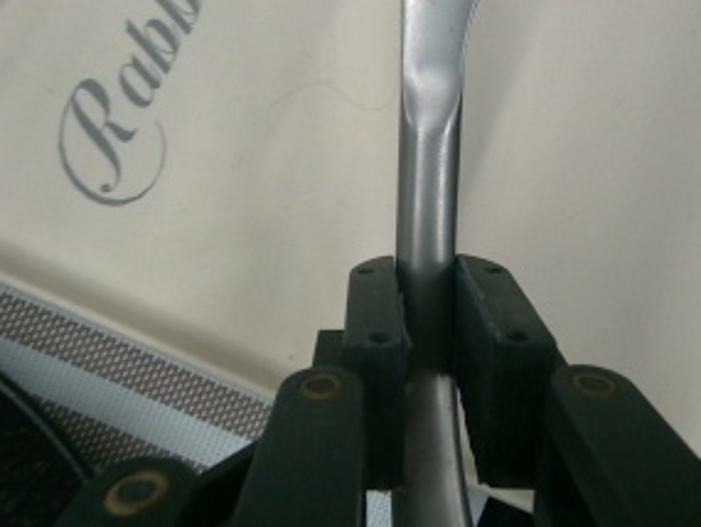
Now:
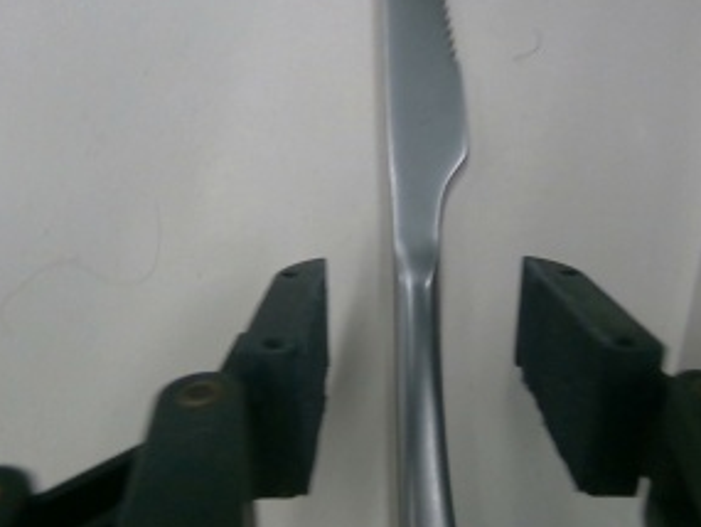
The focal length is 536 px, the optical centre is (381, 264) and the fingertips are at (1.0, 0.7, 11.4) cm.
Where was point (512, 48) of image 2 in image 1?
out of view
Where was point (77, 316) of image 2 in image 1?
[326, 129]
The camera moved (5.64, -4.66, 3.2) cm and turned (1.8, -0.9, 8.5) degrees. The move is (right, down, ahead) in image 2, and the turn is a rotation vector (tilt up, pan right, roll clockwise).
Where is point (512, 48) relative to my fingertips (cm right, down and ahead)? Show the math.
Same point in image 1: out of view, so can't triangulate
Estimated depth ≈ 15.3 cm
Right of the camera = (x − centre x) × depth / focal length = (512 − 381) × 15.3 / 536 = 3.7 cm
Down from the camera = (y − centre y) × depth / focal length = (48 − 264) × 15.3 / 536 = -6.2 cm
From the fingertips = (right, down, depth) − fingertips = (3.7, -6.2, 15.3) − (1.0, 0.7, 11.4) = (2.7, -6.9, 3.9) cm
Between the fingers? no
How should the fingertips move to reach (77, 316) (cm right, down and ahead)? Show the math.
Same point in image 1: (326, 129)
Lens distortion: small
Without the rotation = (326, 129) rotated by (-1.8, 0.9, -8.5) degrees = (317, 156)
Parallax in x = 317 − 77 = 240 px
Pixels from centre = 317 − 381 = -64 px
Depth = (focal length × move right − pixels from centre × move ahead) / parallax = (536 × 5.64 − (-64) × 3.2) / 240 = (3023.04 − (-204.8)) / 240 = 3227.84 / 240 = 13.4 cm
Right of the camera = (x − centre x) × depth / focal length = (77 − 381) × 13.4 / 536 = -7.6 cm
Down from the camera = (y − centre y) × depth / focal length = (316 − 264) × 13.4 / 536 = 1.3 cm
From the fingertips = (right, down, depth) − fingertips = (-7.6, 1.3, 13.4) − (1.0, 0.7, 11.4) = (-8.6, 0.6, 2.0) cm
Between the fingers? no
